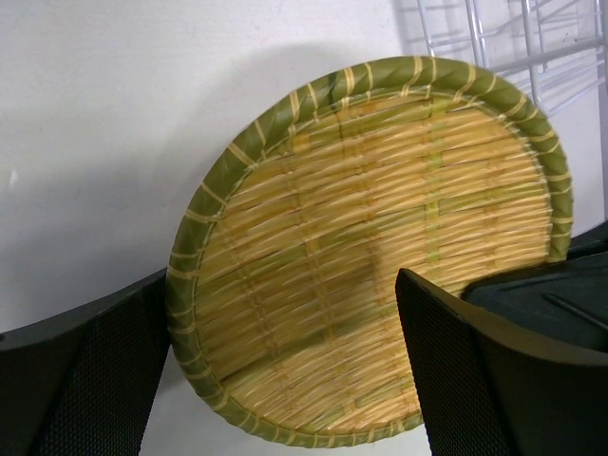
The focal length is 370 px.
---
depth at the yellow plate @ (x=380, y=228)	14.1 cm
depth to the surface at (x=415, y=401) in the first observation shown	18.0 cm
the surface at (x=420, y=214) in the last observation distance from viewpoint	14.3 cm
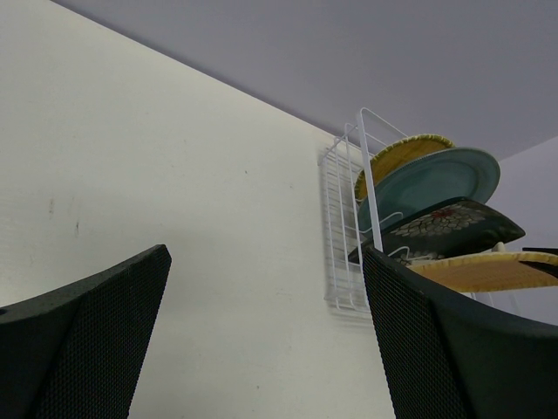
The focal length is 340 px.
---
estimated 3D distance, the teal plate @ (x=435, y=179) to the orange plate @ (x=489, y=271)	16.7 cm
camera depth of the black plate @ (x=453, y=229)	46.2 cm
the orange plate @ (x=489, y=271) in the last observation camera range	38.4 cm
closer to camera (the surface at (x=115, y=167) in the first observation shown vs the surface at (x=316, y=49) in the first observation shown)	the surface at (x=115, y=167) in the first observation shown
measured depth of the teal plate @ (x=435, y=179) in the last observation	50.4 cm
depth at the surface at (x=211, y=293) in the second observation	37.7 cm
